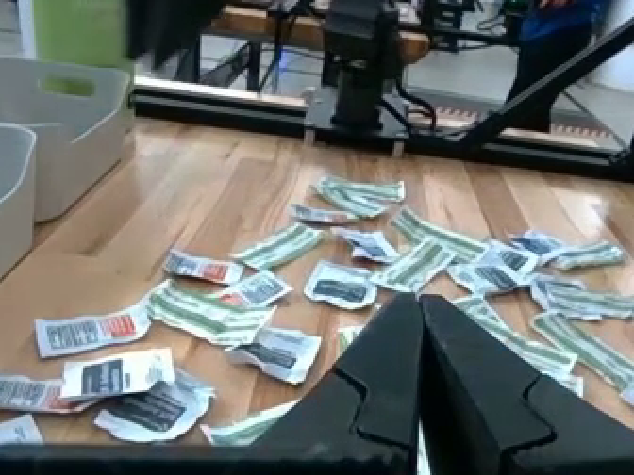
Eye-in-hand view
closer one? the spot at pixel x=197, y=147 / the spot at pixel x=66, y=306 spot at pixel x=66, y=306
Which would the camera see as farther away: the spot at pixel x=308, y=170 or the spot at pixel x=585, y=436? spot at pixel x=308, y=170
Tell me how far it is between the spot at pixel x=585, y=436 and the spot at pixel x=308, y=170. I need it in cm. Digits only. 60.7
